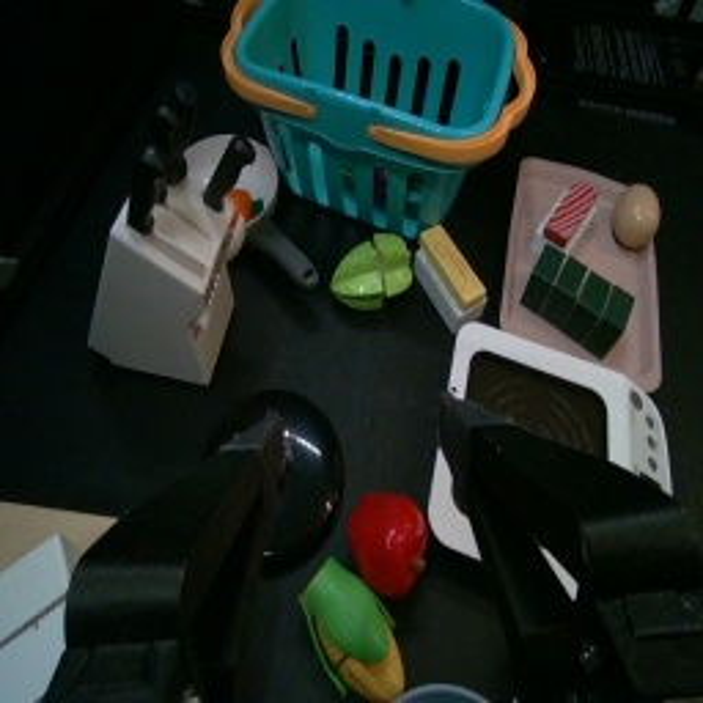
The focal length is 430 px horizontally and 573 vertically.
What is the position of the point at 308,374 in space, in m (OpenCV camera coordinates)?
(-0.040, 0.014, 0.395)

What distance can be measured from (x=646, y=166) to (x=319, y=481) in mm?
501

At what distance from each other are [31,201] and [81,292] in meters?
0.11

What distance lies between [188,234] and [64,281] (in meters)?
0.21

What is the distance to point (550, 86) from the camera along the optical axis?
58.8 cm

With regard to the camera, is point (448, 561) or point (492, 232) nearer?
point (448, 561)

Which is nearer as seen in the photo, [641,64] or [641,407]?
[641,407]

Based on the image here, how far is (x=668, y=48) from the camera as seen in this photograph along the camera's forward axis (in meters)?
0.63

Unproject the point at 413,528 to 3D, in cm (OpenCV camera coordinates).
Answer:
(4.1, 9.0, 29.6)

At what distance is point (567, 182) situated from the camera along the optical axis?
509mm

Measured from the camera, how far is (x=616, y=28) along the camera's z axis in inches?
25.33

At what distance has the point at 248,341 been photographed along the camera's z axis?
408 millimetres

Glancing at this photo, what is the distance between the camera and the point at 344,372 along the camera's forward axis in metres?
0.40

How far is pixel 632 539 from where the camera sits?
0.235 feet

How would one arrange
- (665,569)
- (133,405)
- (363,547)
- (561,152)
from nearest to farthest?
(665,569) → (363,547) → (133,405) → (561,152)

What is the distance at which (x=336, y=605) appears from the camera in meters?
0.28

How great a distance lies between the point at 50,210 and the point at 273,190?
23.9 cm

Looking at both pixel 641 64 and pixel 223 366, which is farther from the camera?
pixel 641 64

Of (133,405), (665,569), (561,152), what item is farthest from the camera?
(561,152)

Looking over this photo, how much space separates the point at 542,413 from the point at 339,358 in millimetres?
178

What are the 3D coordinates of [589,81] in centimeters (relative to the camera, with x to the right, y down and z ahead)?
(32.4, -28.2, 58.4)

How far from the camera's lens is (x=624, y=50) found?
2.037 ft

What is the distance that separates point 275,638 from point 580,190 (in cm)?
44.1
